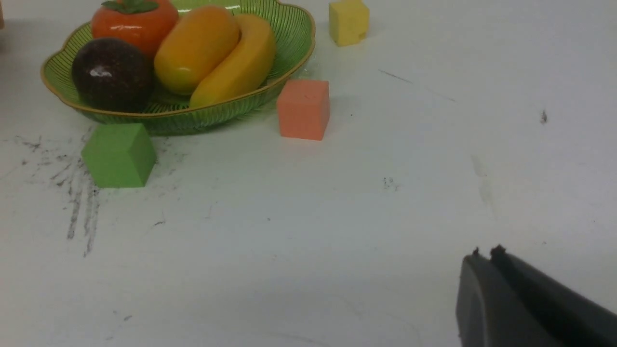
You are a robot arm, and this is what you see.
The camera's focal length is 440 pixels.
[request] What is the distance between the camera and the spot at (x=522, y=209)?
[reply] 29.0 cm
[request] What is the distance between the camera and the spot at (x=541, y=62)?
[reply] 42.6 cm
[request] What is the distance between the camera and the spot at (x=261, y=224)?
[reply] 29.2 cm
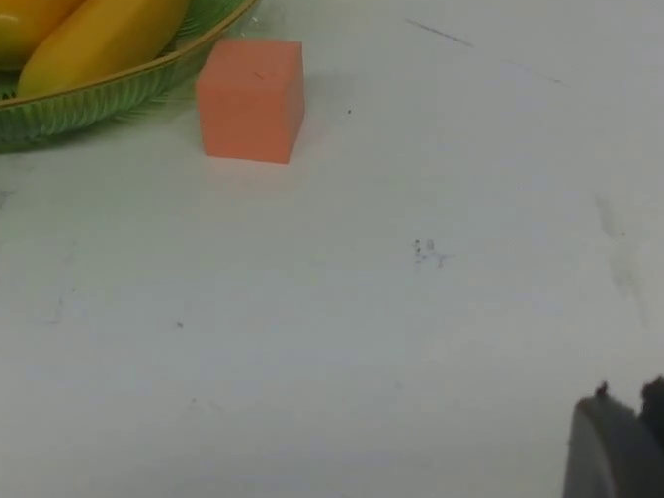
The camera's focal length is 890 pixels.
[request] What is the distance between the camera and the spot at (x=428, y=78)?
[reply] 39.8 cm
[request] What is the distance between the camera and the spot at (x=561, y=53)?
[reply] 40.9 cm
[request] What is the distance between the camera and the spot at (x=365, y=394)?
[reply] 27.1 cm
